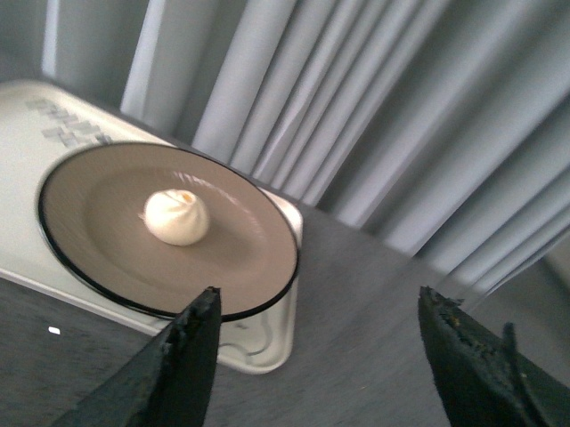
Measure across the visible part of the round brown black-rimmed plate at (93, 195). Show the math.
Physical size ≈ 21.9 cm
Edge pixels: (41, 190), (294, 274)
Size in pixels = √((294 - 41)² + (274 - 190)²) = 267 px
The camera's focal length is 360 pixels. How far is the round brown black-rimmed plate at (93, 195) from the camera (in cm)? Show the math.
Distance = focal length · physical size / size in pixels = 360 · 21.9 / 267 = 29.5 cm
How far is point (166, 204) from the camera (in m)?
0.32
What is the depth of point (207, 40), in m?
0.47
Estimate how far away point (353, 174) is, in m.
0.56
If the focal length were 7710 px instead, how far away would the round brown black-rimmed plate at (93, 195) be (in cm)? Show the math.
Distance = focal length · physical size / size in pixels = 7710 · 21.9 / 267 = 632.4 cm
